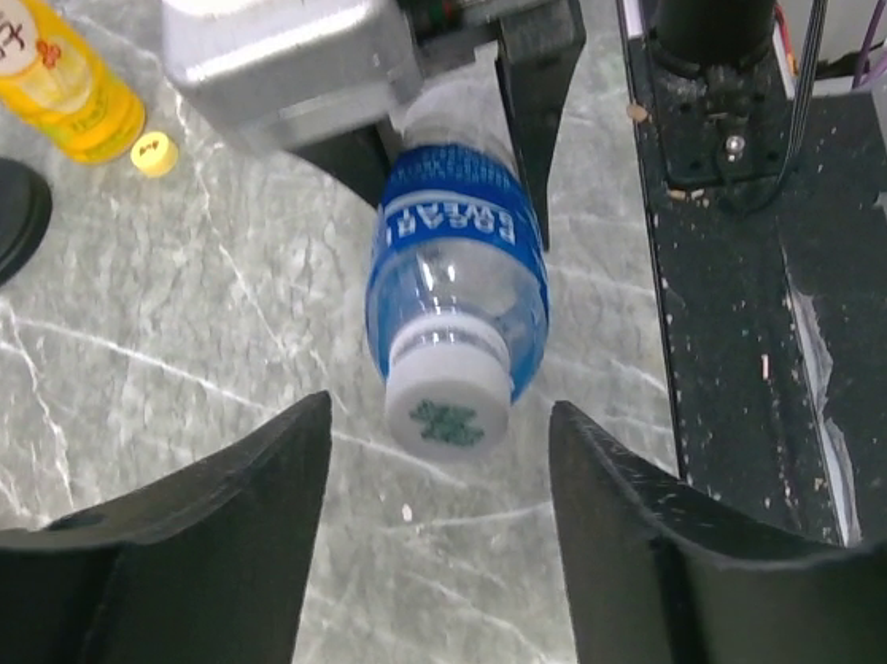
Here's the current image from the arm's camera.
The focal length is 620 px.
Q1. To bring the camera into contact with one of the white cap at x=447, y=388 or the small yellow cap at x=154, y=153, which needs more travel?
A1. the small yellow cap

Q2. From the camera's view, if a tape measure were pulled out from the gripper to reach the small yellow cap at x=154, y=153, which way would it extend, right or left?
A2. left

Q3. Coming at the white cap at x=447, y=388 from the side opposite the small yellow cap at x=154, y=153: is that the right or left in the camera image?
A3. right

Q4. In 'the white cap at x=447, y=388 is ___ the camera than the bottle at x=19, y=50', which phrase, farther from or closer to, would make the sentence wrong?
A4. farther from

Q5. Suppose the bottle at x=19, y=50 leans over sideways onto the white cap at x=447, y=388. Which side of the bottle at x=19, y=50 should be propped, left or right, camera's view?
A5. right

